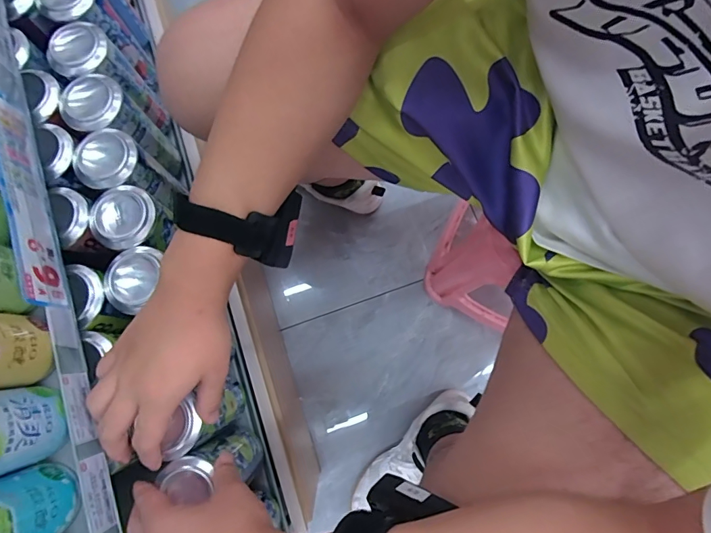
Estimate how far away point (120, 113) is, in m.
0.461
